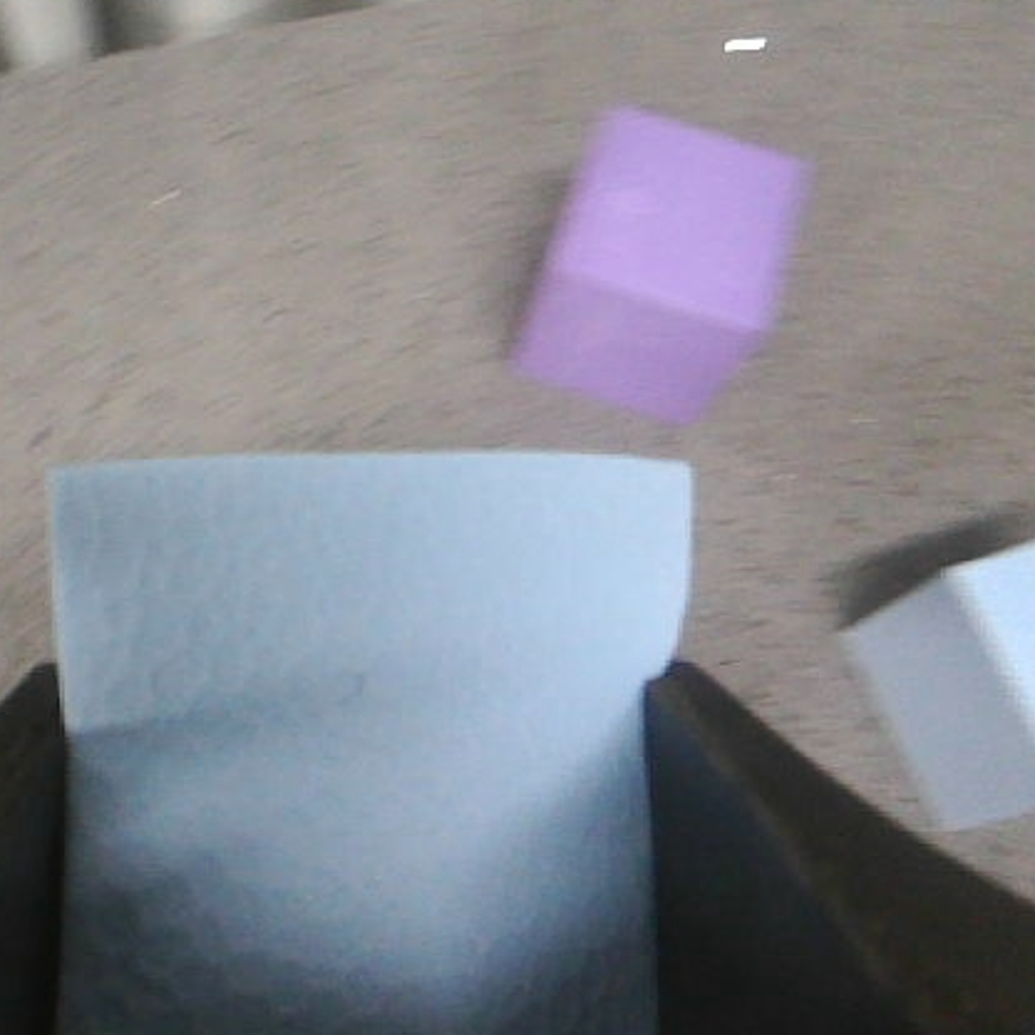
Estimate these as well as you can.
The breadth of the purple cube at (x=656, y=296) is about six centimetres.
